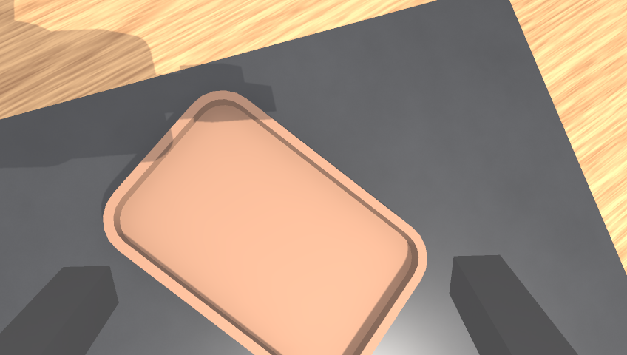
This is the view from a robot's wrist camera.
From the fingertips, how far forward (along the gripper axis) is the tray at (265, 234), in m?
0.158 m
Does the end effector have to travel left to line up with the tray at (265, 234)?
yes
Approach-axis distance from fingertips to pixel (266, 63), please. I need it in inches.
9.0 in
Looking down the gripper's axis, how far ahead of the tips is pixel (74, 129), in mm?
184 mm
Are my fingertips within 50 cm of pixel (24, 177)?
yes
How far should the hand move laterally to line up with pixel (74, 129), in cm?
16.1 cm left
